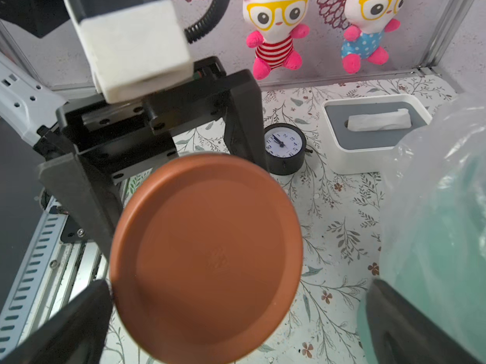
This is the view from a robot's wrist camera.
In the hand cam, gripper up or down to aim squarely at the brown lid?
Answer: up
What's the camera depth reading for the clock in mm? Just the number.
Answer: 478
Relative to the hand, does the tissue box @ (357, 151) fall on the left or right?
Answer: right
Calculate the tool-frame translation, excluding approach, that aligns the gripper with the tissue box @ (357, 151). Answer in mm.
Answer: 189 right, then 106 down
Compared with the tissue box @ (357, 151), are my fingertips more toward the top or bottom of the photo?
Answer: bottom
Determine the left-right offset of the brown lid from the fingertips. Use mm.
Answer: 13 left
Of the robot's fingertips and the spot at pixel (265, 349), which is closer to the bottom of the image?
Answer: the spot at pixel (265, 349)
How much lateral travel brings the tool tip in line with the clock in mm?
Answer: 80 right
